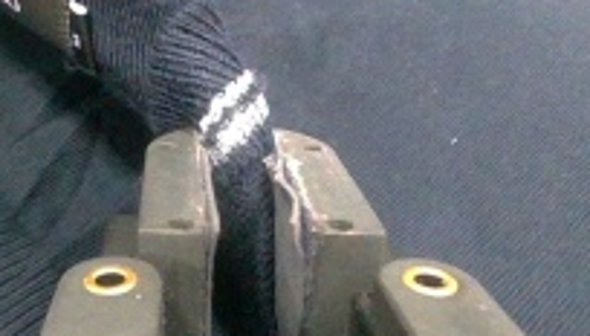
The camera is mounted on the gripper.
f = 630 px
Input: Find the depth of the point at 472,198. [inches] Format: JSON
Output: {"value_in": 8}
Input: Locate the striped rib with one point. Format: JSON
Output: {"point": [235, 131]}
